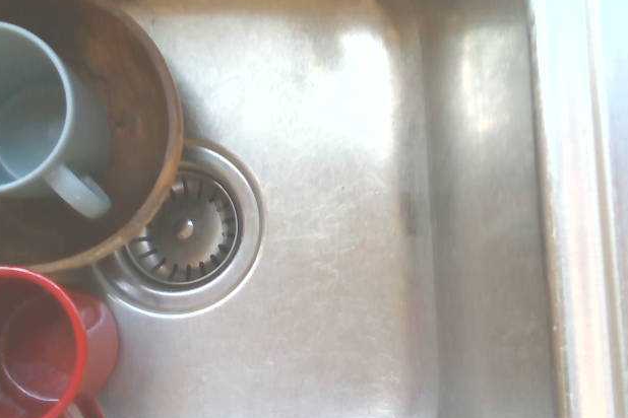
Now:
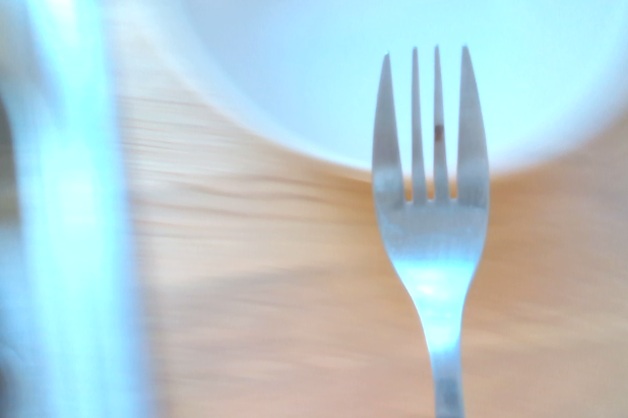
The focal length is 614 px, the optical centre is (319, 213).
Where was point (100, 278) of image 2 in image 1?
out of view
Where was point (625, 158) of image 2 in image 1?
out of view
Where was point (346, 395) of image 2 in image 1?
out of view
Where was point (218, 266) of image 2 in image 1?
out of view
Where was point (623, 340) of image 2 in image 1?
out of view
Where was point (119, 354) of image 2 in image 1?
out of view
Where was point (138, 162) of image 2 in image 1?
out of view
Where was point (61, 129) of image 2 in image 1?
out of view
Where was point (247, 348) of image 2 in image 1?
out of view
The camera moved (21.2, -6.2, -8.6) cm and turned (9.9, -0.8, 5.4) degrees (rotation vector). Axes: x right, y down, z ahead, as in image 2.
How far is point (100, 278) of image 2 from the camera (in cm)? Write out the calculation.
Same point in image 1: out of view, so can't triangulate
Estimated depth: about 27.9 cm
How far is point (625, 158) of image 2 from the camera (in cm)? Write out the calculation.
Same point in image 1: out of view, so can't triangulate
Estimated depth: about 27.4 cm
